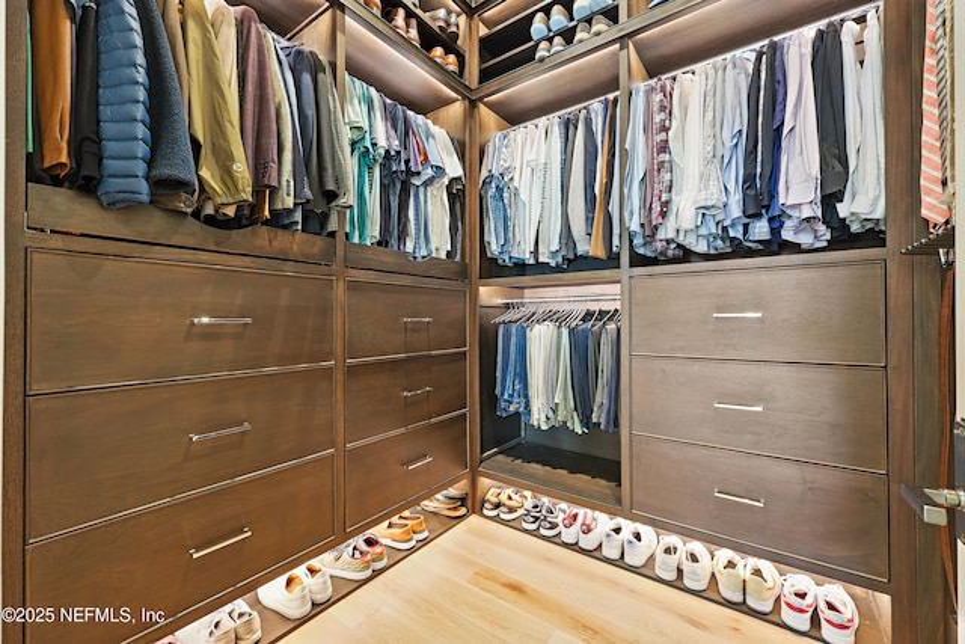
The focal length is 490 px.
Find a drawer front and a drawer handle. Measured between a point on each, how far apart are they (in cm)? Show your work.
Drawer front: pixel (166, 320), depth ≈ 110.6 cm
Drawer handle: pixel (219, 545), depth ≈ 117.9 cm
Difference across the image ≈ 55.1 cm
Depth difference = 117.9 − 110.6 = 7.3 cm
Distance = √(difference across the image² + depth difference²) = √(55.1² + 7.3²) = 55.6 cm
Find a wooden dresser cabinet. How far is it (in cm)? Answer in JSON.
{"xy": [766, 409], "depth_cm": 133.2}
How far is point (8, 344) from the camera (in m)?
0.920
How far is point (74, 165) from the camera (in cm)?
96.9
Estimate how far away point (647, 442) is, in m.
1.525
